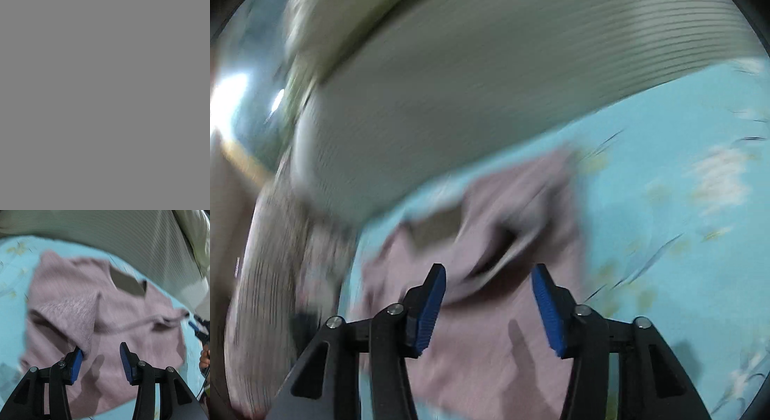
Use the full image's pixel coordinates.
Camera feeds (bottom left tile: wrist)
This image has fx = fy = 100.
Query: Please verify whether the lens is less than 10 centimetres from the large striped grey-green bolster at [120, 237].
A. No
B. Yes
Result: A
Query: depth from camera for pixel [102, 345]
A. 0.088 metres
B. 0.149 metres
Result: B
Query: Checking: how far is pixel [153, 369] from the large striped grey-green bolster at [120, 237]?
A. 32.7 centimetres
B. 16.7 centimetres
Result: A
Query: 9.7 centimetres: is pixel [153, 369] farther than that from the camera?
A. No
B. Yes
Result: A
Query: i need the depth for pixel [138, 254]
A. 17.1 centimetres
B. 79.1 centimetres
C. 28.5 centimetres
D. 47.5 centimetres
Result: C
